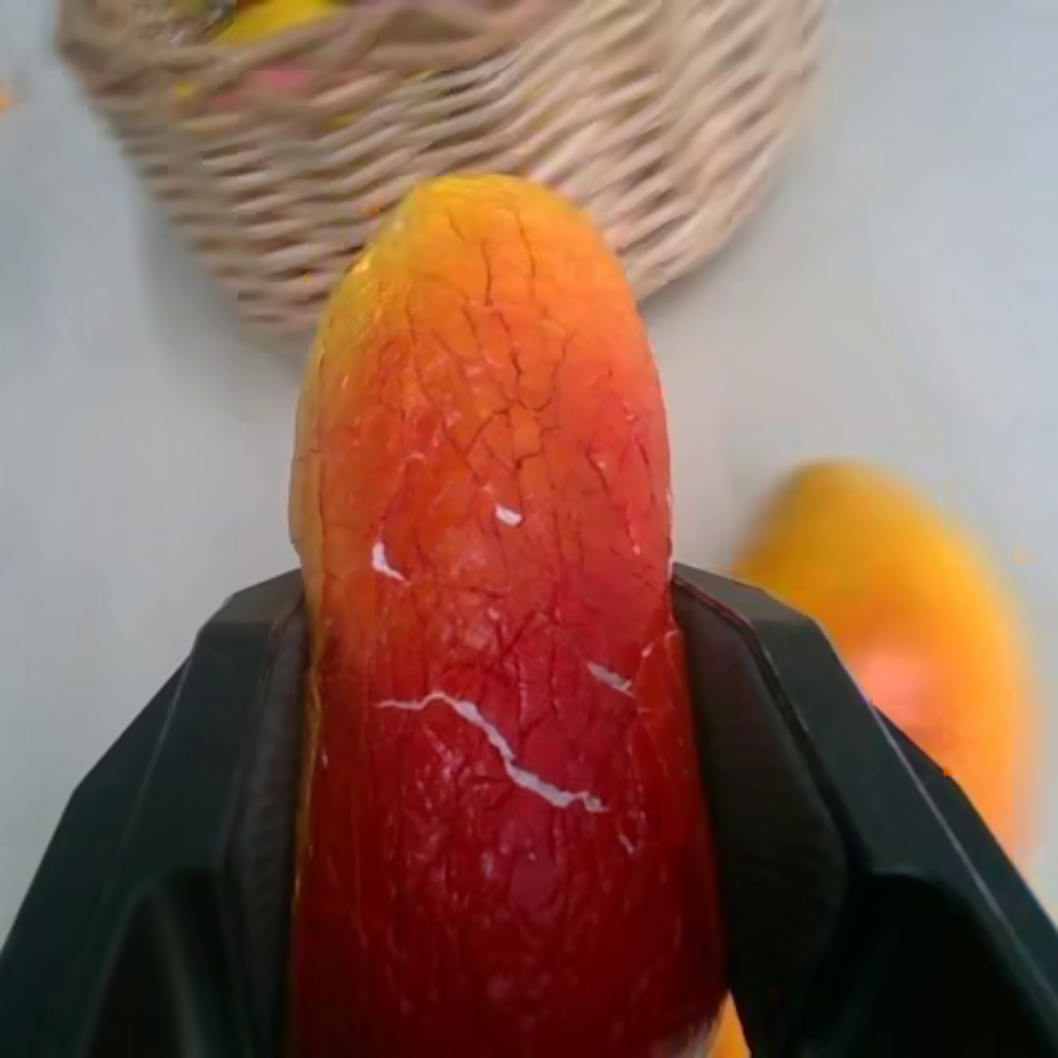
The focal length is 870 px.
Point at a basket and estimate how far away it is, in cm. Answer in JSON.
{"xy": [649, 109], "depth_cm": 19.0}
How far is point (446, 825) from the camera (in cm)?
6.4
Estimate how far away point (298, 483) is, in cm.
8.8
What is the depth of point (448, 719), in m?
0.067
